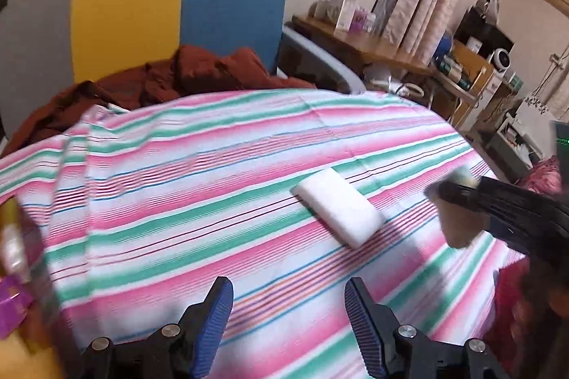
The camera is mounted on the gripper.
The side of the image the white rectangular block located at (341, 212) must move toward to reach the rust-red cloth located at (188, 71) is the left.
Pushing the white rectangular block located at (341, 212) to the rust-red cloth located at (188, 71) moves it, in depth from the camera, farther
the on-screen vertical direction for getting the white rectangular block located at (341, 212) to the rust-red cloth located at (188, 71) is up
